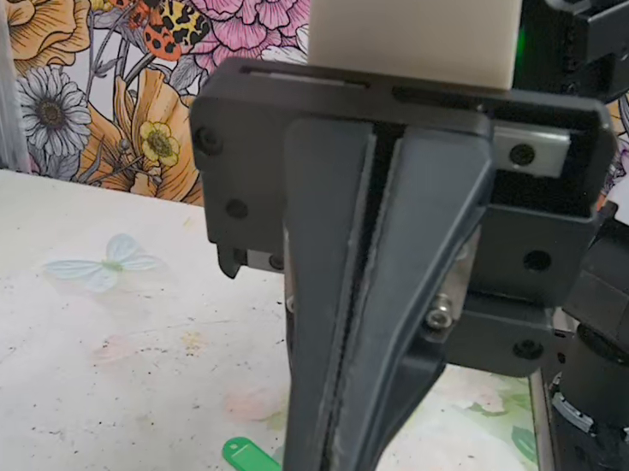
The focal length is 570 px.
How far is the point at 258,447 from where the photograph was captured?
0.40 metres

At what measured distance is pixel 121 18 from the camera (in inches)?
30.42

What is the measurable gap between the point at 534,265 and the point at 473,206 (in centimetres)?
4.3

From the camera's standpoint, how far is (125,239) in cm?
65.5

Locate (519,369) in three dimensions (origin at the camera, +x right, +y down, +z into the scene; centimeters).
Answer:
(5.8, 3.6, 16.1)

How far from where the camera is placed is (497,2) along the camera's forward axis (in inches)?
5.14

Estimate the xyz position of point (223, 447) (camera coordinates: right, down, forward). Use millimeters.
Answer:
(-64, 140, 396)

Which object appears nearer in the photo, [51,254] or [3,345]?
[3,345]

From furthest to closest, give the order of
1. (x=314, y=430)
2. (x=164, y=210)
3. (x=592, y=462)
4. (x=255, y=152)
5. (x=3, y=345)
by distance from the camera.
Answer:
(x=164, y=210), (x=3, y=345), (x=592, y=462), (x=255, y=152), (x=314, y=430)

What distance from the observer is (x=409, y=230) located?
116 mm

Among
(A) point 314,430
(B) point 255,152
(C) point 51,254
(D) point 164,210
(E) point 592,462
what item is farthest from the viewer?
(D) point 164,210

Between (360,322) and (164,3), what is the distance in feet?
2.39

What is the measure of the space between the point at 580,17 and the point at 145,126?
27.68 inches

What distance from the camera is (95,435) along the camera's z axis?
39.7 centimetres

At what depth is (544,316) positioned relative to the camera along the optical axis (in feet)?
0.51

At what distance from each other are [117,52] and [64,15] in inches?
3.32

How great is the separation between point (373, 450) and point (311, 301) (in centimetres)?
2.8

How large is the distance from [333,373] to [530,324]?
2.92 inches

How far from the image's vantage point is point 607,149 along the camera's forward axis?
0.14m

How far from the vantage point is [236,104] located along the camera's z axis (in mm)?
137

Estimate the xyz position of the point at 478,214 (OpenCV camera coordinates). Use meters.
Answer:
(0.035, -0.004, 0.126)

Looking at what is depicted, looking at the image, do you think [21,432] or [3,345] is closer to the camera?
[21,432]

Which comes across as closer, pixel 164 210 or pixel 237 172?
pixel 237 172
